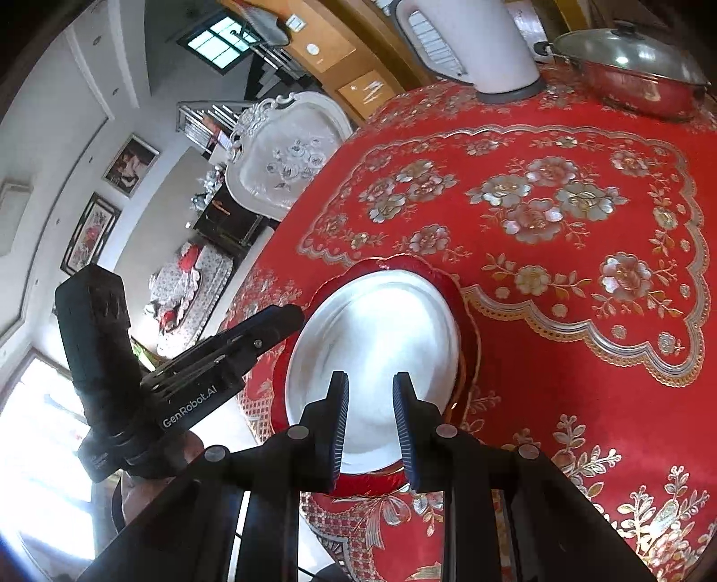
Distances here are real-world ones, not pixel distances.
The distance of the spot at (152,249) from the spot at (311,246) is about 4.0 metres.
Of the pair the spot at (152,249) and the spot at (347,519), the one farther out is the spot at (152,249).
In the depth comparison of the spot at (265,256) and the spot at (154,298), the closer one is the spot at (265,256).
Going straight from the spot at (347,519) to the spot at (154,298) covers 4.2 metres.
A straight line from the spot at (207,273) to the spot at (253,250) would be 0.7 metres long.
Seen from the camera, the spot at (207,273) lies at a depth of 3.0 metres.
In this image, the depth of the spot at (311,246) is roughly 0.4 metres.
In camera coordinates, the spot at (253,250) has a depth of 3.1 metres.
